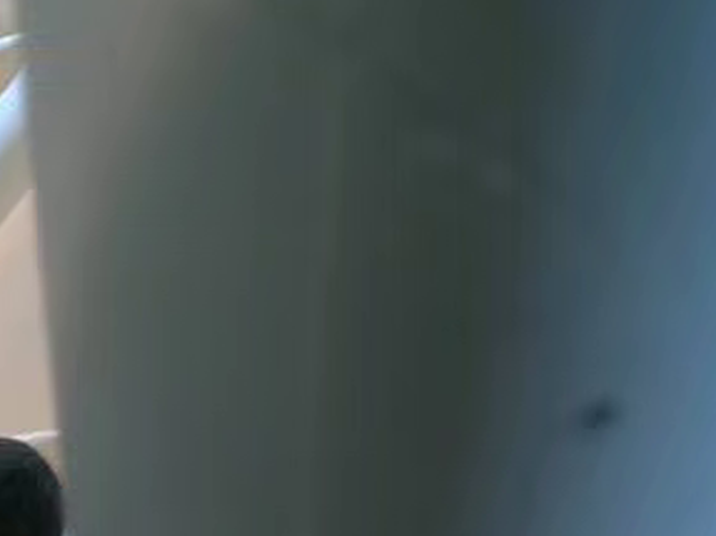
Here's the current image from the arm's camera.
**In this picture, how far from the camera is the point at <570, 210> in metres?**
Close to 0.048 m.

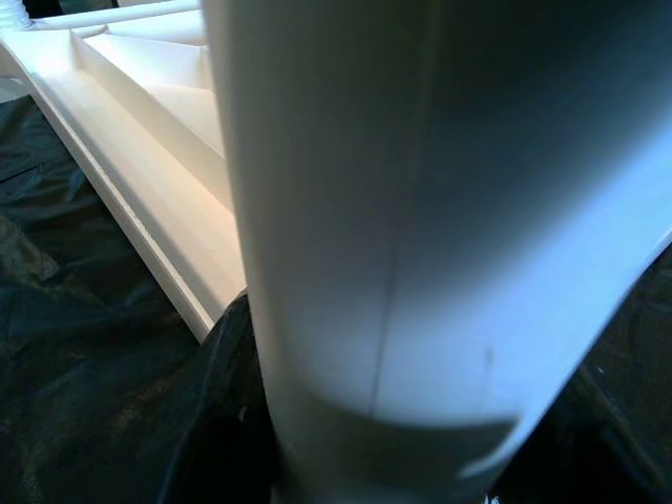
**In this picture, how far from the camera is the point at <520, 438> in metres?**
Close to 0.061 m.

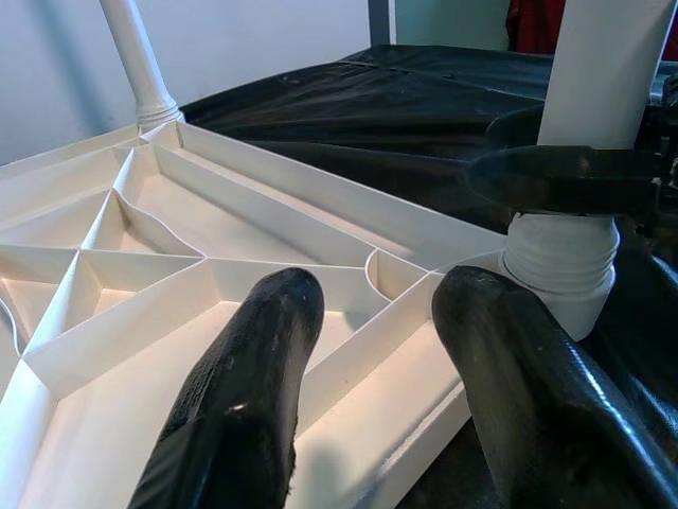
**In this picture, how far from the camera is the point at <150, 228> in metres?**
Close to 0.298 m.

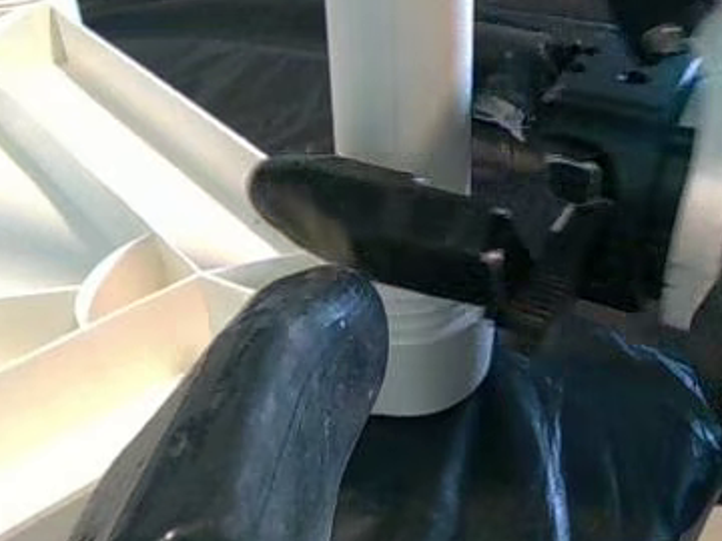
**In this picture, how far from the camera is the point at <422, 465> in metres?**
Close to 0.230 m.

